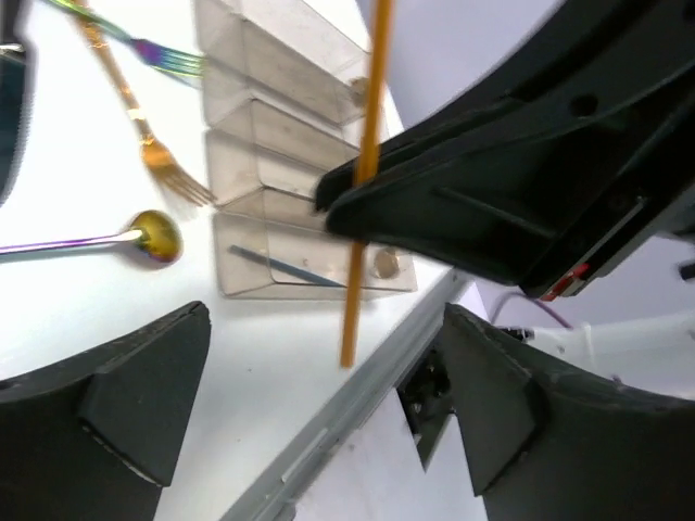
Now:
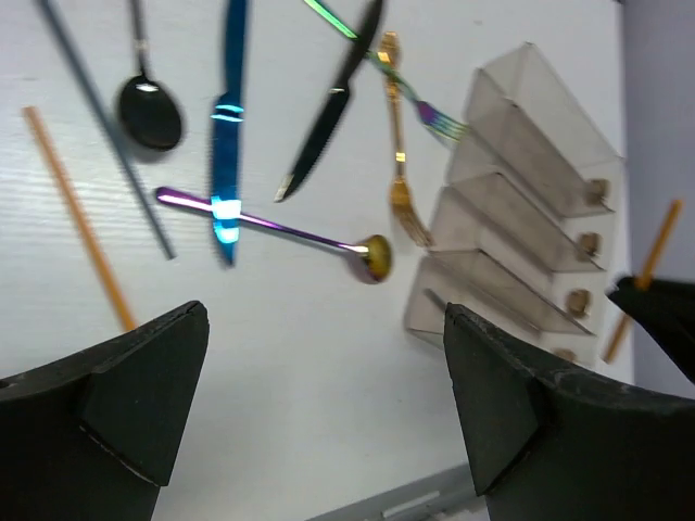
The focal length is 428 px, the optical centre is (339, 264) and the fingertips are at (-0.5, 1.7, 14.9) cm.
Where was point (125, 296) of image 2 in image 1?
out of view
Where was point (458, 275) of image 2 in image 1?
[255, 218]
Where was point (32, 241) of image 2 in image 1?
out of view
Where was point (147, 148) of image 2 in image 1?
out of view
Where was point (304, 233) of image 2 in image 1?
[47, 245]
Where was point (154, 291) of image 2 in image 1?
out of view
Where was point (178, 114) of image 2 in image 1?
out of view
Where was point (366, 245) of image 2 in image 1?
[137, 228]
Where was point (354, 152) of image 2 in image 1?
[71, 122]
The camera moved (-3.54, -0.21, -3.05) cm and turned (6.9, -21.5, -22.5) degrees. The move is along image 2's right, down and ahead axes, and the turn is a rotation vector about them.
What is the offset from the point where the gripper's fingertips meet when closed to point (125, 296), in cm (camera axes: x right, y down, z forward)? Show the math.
Match in image 1: out of view, so can't triangulate
Estimated depth ~ 25.8 cm
Right of the camera = (x - centre x) * depth / focal length = (125 - 339) * 25.8 / 428 = -12.9 cm
Down from the camera = (y - centre y) * depth / focal length = (296 - 264) * 25.8 / 428 = 1.9 cm
From the fingertips = (right, down, depth) - fingertips = (-12.9, 1.9, 25.8) - (-0.5, 1.7, 14.9) = (-12.4, 0.2, 10.9) cm
Between the fingers? no
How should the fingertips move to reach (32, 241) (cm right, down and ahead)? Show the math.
Match in image 1: out of view, so can't triangulate
Estimated depth ~ 23.2 cm
Right of the camera ~ -16.9 cm
Down from the camera ~ -1.3 cm
From the fingertips = (right, down, depth) - fingertips = (-16.9, -1.3, 23.2) - (-0.5, 1.7, 14.9) = (-16.4, -3.0, 8.3) cm
Between the fingers? no
